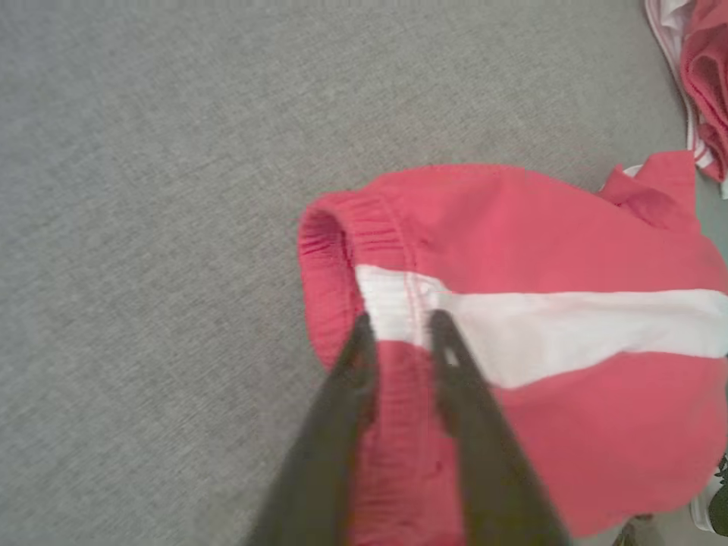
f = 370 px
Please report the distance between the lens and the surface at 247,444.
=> ~12.9 cm
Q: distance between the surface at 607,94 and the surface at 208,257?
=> ~23.7 cm
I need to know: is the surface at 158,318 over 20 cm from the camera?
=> nope
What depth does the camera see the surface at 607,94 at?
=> ~21.0 cm
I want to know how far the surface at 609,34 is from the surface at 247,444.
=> ~29.9 cm
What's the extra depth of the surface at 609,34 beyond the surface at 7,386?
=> ~10.7 cm
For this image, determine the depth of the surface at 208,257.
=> ~13.1 cm
